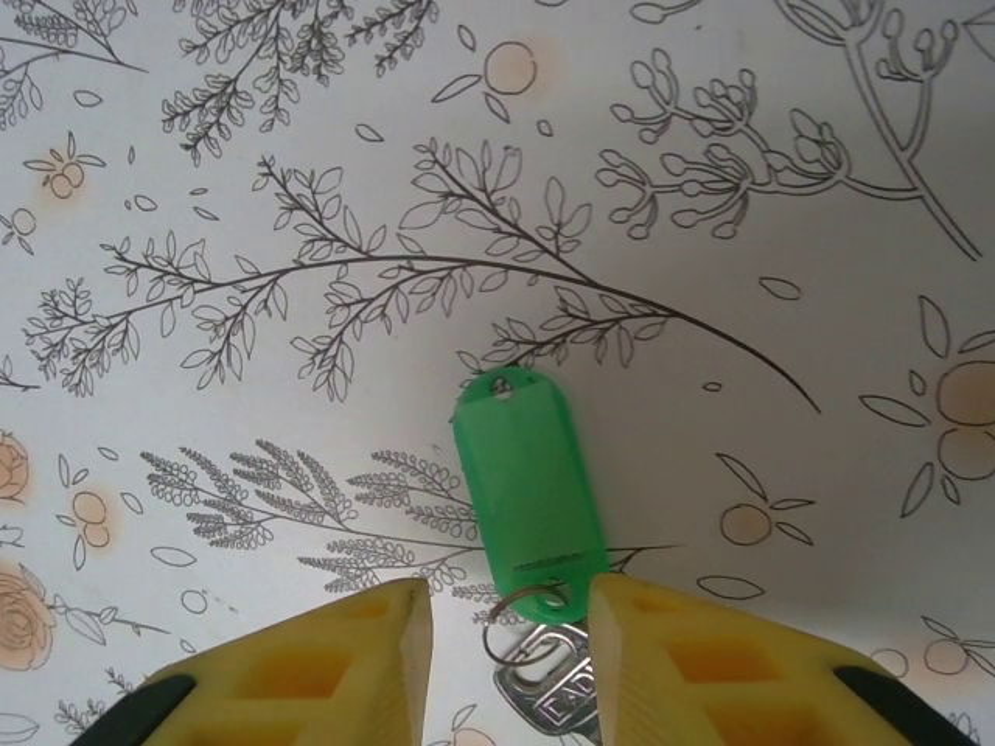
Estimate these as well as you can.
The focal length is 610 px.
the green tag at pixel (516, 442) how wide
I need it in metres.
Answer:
0.02 m
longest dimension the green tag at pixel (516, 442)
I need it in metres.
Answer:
0.05 m
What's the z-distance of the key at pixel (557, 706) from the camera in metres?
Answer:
0.12 m
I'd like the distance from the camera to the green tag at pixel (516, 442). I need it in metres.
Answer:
0.11 m
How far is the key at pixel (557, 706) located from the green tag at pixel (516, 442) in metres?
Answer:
0.06 m
